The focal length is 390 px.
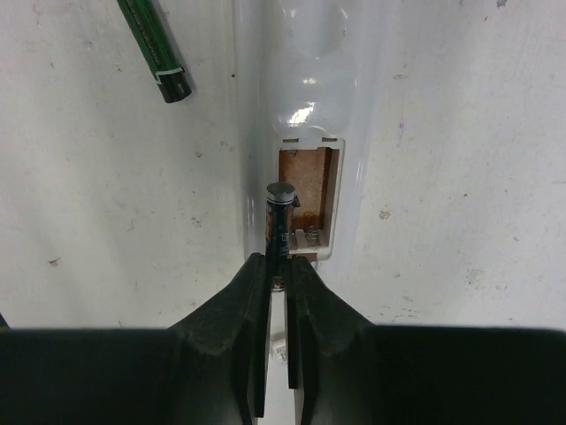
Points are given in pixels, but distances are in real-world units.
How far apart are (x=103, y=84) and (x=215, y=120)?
41 millimetres

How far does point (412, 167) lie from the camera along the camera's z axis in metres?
0.17

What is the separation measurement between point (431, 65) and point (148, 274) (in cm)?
15.6

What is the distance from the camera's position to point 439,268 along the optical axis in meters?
0.21

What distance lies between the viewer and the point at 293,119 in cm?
12.9

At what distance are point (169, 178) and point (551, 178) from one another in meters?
0.17

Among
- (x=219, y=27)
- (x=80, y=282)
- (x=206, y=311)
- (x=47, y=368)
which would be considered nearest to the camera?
(x=47, y=368)

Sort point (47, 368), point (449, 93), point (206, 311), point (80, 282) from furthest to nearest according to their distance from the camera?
point (80, 282), point (449, 93), point (206, 311), point (47, 368)

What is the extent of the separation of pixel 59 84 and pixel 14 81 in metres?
0.01

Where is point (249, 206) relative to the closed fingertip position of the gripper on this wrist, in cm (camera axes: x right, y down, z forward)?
(-1.1, -2.0, 0.5)

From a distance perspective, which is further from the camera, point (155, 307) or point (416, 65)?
point (155, 307)

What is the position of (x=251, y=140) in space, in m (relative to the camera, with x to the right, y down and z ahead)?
(-0.011, -0.026, 0.139)

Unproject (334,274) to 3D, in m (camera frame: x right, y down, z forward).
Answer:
(0.027, 0.032, 0.200)

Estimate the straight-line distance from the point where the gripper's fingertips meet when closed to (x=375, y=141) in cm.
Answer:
6.3

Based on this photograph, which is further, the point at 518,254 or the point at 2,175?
the point at 518,254

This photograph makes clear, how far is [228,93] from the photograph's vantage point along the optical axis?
14.1cm

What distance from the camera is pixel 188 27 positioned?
12.7cm

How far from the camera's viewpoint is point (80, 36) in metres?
0.12

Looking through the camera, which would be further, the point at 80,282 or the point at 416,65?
the point at 80,282

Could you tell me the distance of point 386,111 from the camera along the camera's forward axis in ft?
0.49

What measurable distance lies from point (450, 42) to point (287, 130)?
6.8cm

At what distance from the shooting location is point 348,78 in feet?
0.42

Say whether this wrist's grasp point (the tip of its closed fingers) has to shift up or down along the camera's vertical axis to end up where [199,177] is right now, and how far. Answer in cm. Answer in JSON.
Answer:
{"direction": "up", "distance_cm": 3.3}

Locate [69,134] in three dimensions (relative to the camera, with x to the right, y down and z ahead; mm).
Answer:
(-80, -29, 144)

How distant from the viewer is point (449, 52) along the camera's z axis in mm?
139

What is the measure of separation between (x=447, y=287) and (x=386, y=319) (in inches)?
1.57

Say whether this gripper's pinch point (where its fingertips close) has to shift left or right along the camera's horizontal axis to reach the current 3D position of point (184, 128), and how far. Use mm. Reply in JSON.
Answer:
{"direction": "left", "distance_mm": 36}
